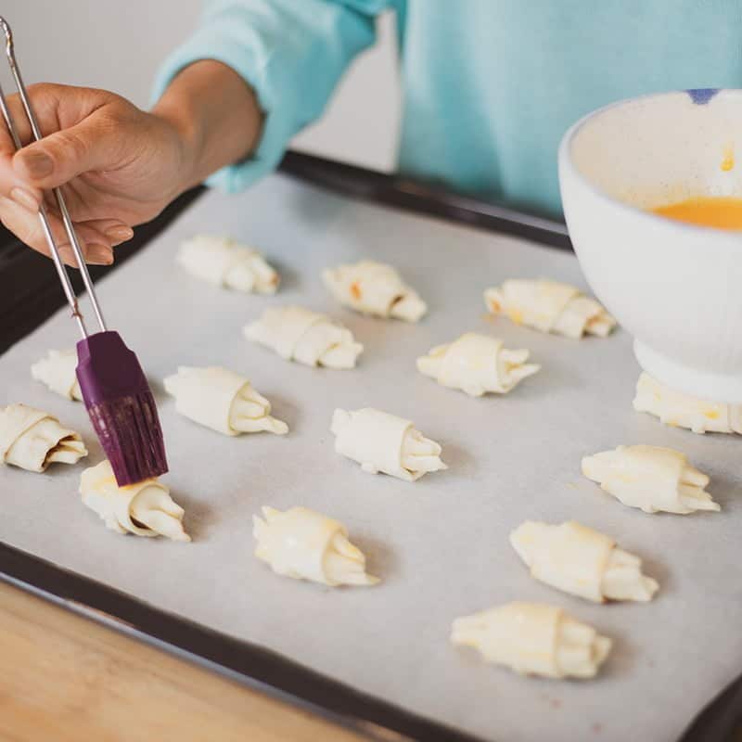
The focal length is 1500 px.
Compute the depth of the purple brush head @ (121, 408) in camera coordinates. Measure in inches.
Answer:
about 27.8in
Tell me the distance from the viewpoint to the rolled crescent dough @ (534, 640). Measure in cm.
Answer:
about 64.9cm
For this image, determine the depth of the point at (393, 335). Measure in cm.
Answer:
about 86.9cm
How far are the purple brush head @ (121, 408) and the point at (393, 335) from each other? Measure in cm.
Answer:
about 21.2cm
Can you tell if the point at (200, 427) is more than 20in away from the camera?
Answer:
yes
